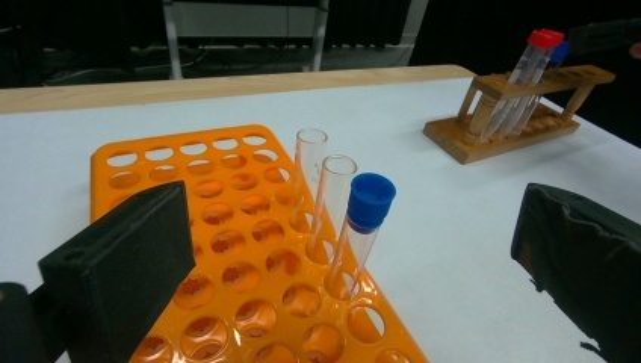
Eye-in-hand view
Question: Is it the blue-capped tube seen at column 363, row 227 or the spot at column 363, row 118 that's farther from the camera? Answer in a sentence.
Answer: Of the blue-capped tube seen at column 363, row 227 and the spot at column 363, row 118, the more remote from the camera is the spot at column 363, row 118.

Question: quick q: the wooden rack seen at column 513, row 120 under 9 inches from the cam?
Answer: nope

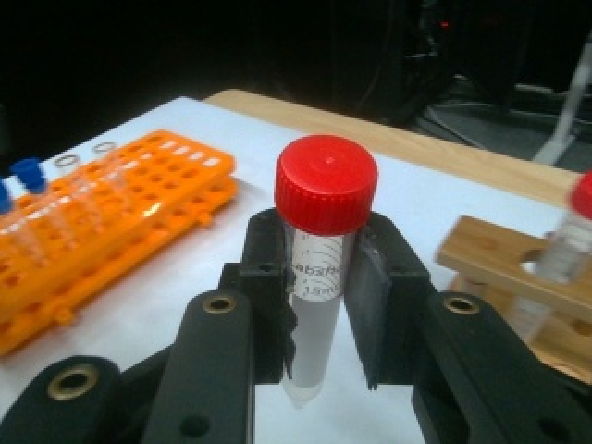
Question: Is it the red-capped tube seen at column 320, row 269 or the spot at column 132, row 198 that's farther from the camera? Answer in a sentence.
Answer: Of the red-capped tube seen at column 320, row 269 and the spot at column 132, row 198, the more remote from the camera is the spot at column 132, row 198.

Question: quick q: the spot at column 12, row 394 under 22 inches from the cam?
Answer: yep

